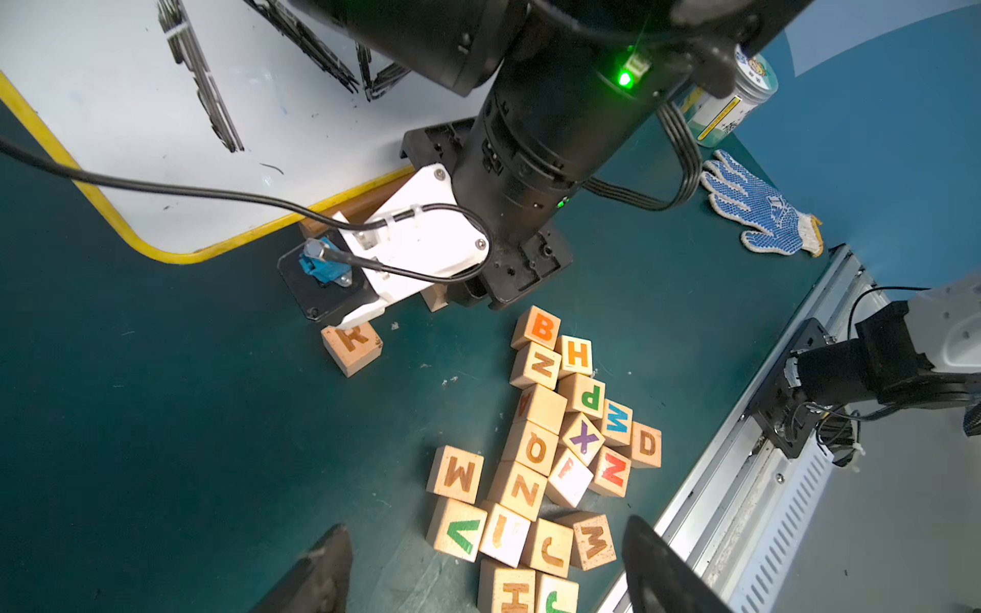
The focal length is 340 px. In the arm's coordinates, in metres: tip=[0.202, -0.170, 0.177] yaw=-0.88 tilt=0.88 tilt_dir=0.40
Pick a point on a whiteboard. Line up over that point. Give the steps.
Whiteboard: pixel (87, 58)
Spot straight below the gripper: (408, 484)
Offset right in the picture ~ -0.151 m
Offset up in the picture ~ 0.153 m
Picture right, in the arm's axes = (cos(yaw), sin(yaw)) = (cos(-0.88), sin(-0.88)) = (0.637, -0.771)
Picture up, in the arm's axes = (-sin(yaw), cos(yaw)) = (0.771, 0.637)
Move = offset right * picture right + offset up * picture up = -0.151 * (0.637, -0.771) + 0.153 * (0.771, 0.637) = (0.022, 0.214) m
Goal = tip + move = (0.202, -0.170) + (0.022, 0.214) = (0.224, 0.044) m
Distance to move = sqrt(0.022**2 + 0.214**2) = 0.215 m
Already lined up (within 0.02 m)? 0.215 >= 0.02, so no
